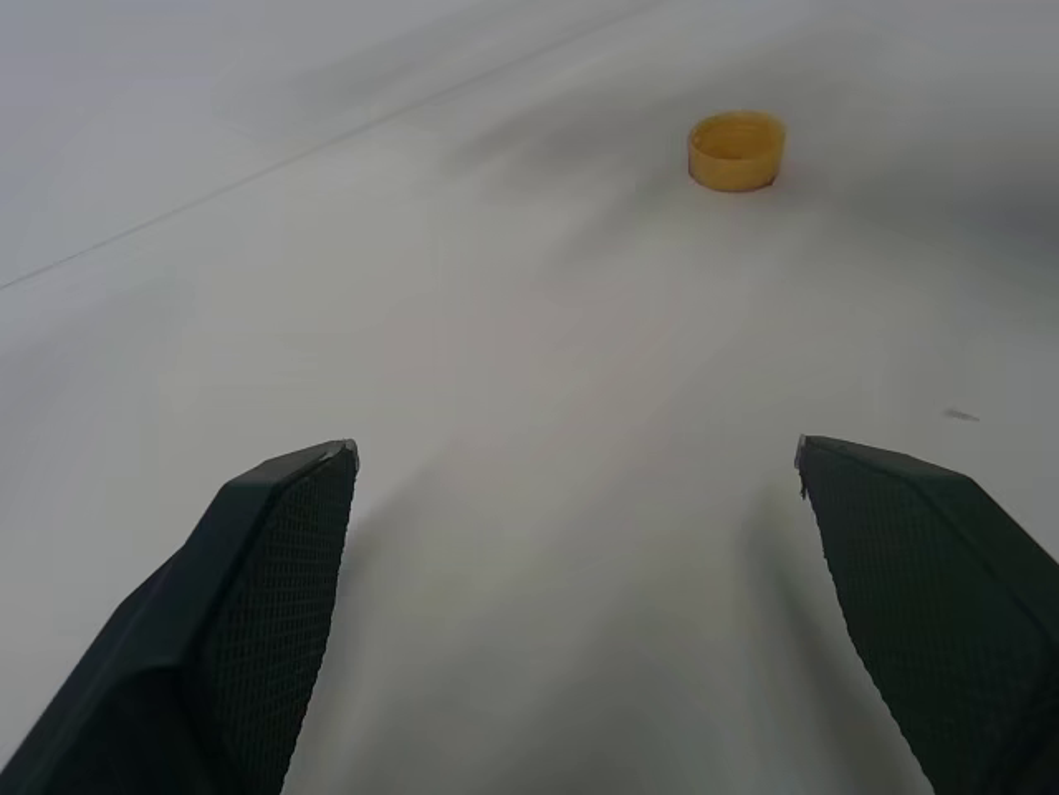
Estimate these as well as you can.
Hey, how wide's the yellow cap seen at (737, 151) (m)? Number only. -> 0.028
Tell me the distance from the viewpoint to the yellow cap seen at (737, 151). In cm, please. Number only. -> 21.0
